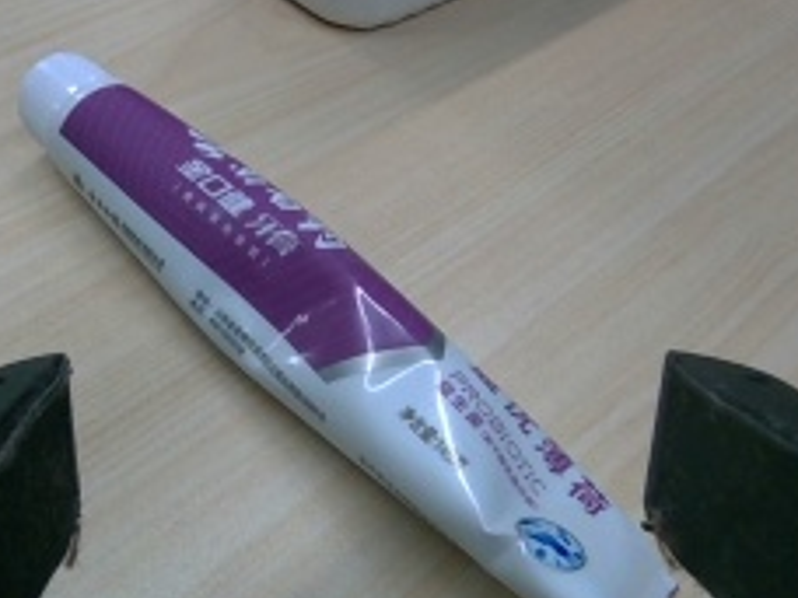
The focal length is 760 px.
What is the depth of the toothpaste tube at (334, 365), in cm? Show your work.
Physical span ≈ 3.2 cm
Opposite edges: (296, 410), (396, 293)
Span in pixels = √((396 - 296)² + (410 - 293)²) = 154 px
Depth = focal length × physical span / span in pixels = 760 × 3.2 / 154 = 15.8 cm
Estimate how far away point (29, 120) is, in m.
0.20
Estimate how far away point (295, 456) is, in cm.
16.8
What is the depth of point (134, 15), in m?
0.27
